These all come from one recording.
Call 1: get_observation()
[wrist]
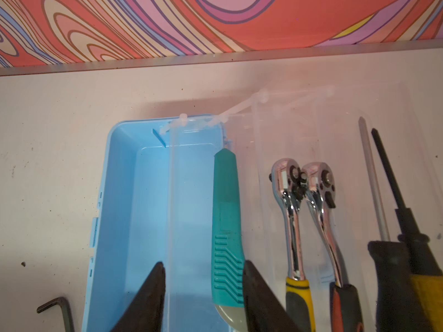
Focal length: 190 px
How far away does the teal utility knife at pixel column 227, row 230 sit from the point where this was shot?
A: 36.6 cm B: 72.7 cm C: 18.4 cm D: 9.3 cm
C: 18.4 cm

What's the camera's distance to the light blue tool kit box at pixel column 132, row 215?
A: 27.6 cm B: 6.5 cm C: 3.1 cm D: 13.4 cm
A: 27.6 cm

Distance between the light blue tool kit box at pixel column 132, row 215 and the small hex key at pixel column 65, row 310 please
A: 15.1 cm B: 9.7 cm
A: 15.1 cm

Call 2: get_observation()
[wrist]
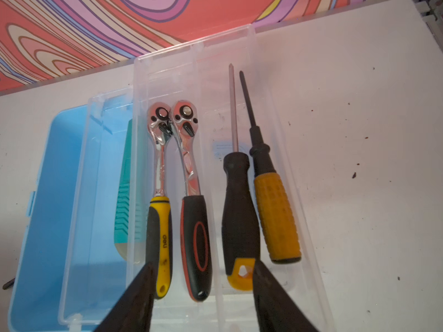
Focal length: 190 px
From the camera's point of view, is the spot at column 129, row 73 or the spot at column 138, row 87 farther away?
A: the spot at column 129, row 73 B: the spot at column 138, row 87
A: the spot at column 129, row 73

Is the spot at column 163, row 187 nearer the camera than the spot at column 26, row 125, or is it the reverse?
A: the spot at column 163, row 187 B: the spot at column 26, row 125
A: the spot at column 163, row 187

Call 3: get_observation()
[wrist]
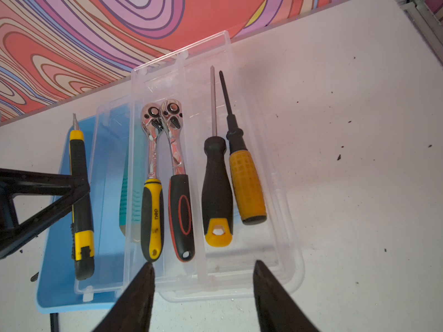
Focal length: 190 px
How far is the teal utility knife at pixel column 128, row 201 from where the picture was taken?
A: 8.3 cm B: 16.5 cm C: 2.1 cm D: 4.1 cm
B: 16.5 cm

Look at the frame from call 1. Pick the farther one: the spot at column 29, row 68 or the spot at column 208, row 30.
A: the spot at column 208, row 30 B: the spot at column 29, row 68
B: the spot at column 29, row 68

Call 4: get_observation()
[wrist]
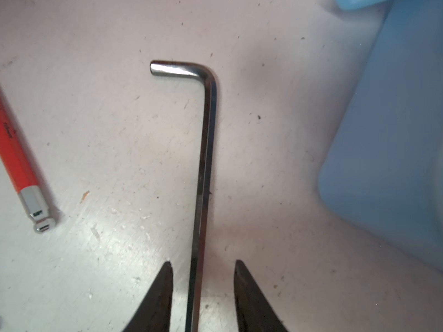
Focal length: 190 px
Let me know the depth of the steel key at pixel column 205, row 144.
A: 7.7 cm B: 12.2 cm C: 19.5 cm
B: 12.2 cm

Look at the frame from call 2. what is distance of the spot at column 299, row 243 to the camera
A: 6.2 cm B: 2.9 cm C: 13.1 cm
C: 13.1 cm

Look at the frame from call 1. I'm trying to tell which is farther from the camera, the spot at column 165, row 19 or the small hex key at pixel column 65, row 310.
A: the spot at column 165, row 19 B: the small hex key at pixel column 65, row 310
A: the spot at column 165, row 19

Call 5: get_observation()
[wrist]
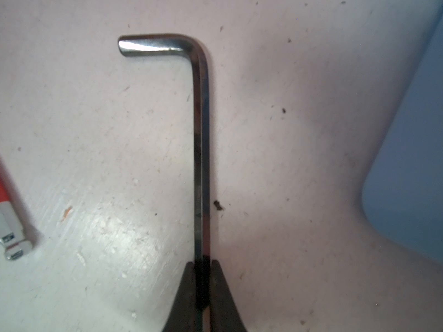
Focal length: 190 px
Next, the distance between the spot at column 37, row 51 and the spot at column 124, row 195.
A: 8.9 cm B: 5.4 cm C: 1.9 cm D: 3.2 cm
A: 8.9 cm

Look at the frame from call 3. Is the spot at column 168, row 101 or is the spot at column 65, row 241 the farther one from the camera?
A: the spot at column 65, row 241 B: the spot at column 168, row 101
A: the spot at column 65, row 241

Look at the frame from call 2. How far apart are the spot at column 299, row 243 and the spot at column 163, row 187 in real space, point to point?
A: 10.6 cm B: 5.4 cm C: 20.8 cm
A: 10.6 cm

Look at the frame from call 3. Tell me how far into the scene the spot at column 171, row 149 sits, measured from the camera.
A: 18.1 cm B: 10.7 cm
A: 18.1 cm

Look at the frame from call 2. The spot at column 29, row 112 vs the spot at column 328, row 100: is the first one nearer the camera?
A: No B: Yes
A: No

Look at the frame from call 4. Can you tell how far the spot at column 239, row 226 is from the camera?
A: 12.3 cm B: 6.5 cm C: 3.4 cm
A: 12.3 cm

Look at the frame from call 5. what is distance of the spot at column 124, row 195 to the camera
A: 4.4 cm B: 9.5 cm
B: 9.5 cm

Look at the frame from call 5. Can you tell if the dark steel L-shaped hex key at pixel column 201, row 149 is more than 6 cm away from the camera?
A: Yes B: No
A: Yes

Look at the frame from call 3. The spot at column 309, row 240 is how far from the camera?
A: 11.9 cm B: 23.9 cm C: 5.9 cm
B: 23.9 cm

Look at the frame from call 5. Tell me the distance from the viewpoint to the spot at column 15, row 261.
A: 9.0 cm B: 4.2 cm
A: 9.0 cm

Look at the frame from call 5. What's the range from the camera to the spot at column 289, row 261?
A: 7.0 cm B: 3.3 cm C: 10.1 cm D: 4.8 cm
C: 10.1 cm

